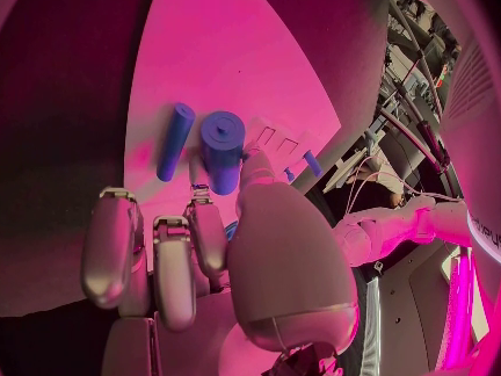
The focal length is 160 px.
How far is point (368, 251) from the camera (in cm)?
29.4
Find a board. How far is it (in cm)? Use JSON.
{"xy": [227, 51], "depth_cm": 8.1}
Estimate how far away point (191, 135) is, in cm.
11.7
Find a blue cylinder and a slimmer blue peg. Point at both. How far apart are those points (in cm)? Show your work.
Blue cylinder: pixel (223, 150), depth ≈ 10.8 cm
Slimmer blue peg: pixel (173, 138), depth ≈ 9.1 cm
Gap in the image plane ≈ 3.1 cm
Depth gap = 10.8 − 9.1 = 1.7 cm
Total distance = √(gap in the image plane² + depth gap²) = √(3.1² + 1.7²) = 3.5 cm
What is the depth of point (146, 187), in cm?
12.8
